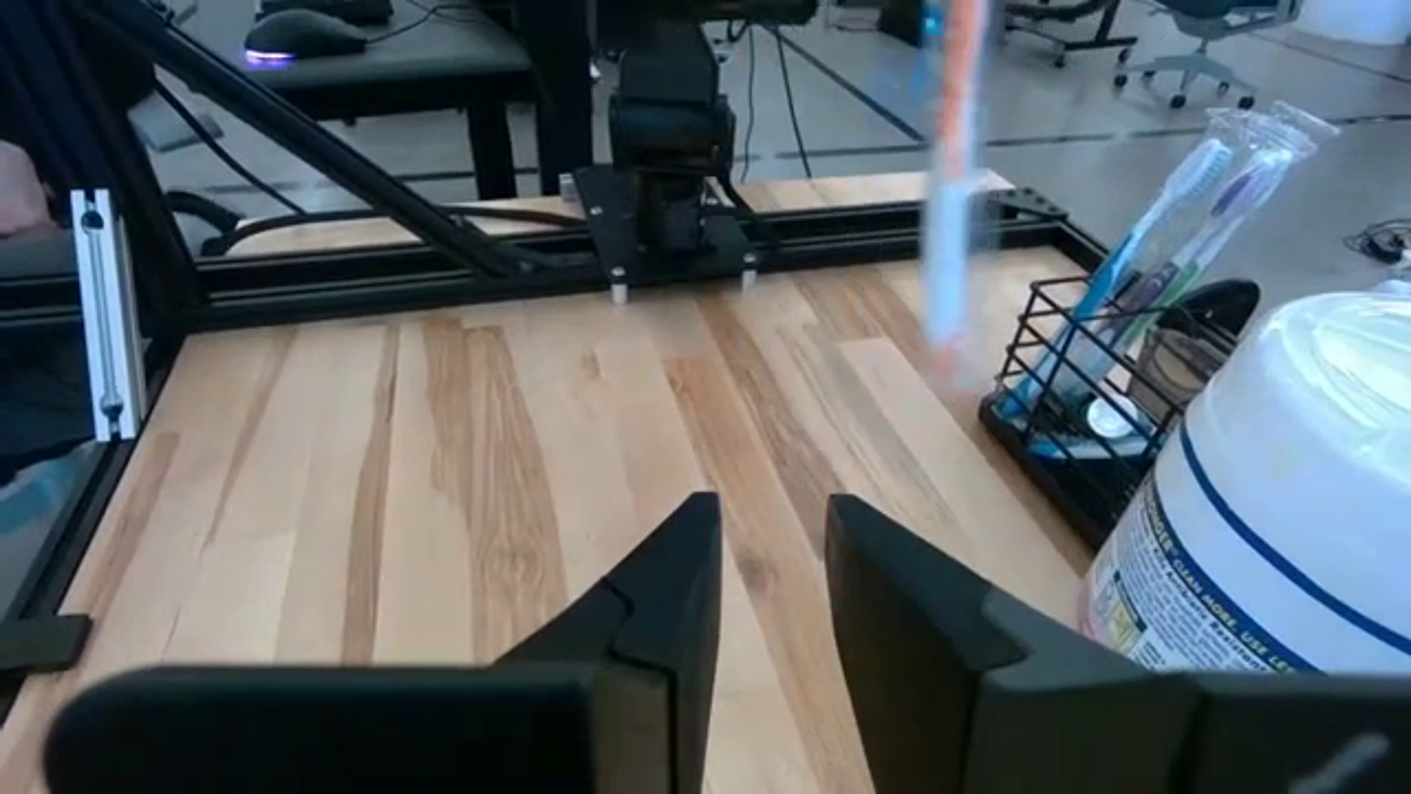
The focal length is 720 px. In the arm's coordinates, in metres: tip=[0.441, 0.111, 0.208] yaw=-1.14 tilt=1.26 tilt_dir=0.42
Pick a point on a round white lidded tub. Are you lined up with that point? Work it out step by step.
Round white lidded tub: at (1277, 519)
Spot straight below the gripper: below the image
Offset right in the image ≈ 0.120 m
Offset up in the image ≈ 0.036 m
Image right, in the arm's axes = (cos(yaw), sin(yaw)) = (cos(-1.14), sin(-1.14)) = (0.418, -0.909)
Image up, in the arm's axes = (-sin(yaw), cos(yaw)) = (0.909, 0.418)
Move = offset right × image right + offset up × image up = 0.120 × (0.418, -0.909) + 0.036 × (0.909, 0.418) = (0.083, -0.094) m
Goal = tip + move = (0.441, 0.111) + (0.083, -0.094) = (0.524, 0.017) m
Length of the move = √(0.083² + (-0.094)²) = 0.125 m
Lined up (within 0.02 m)? 0.125 ≥ 0.02, so no
